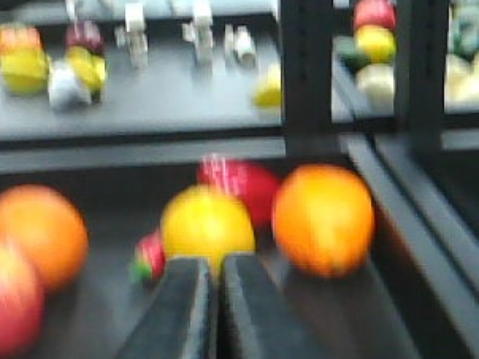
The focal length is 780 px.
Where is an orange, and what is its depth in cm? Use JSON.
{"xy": [324, 210], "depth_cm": 71.0}
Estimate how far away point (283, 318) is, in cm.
9.6
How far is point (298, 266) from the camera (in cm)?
73.7
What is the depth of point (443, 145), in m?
0.86
